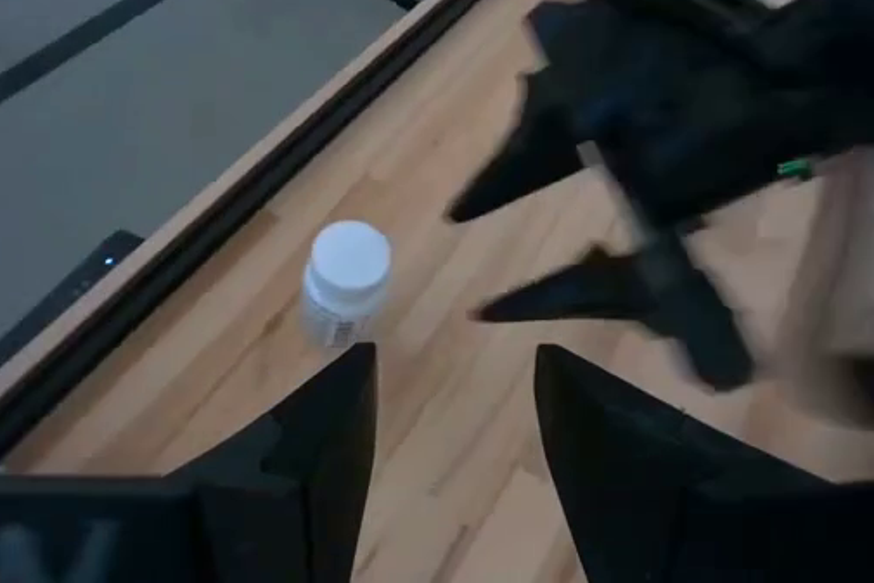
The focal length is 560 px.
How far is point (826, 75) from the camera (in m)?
0.183
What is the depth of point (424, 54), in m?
0.521
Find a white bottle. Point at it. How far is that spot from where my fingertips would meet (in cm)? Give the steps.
Where the fingertips would meet: pixel (466, 374), depth ≈ 11.0 cm
White bottle: pixel (347, 274), depth ≈ 30.4 cm
Ahead = object depth - fingertip depth = 30.4 - 11.0 = 19.4 cm
Right of the fingertips ≈ -4.6 cm
Down from the fingertips ≈ -2.0 cm
Distance = √(ahead² + right² + down²) = √(19.4² + (-4.6)² + (-2.0)²) = 20.0 cm
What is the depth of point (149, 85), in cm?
142.4
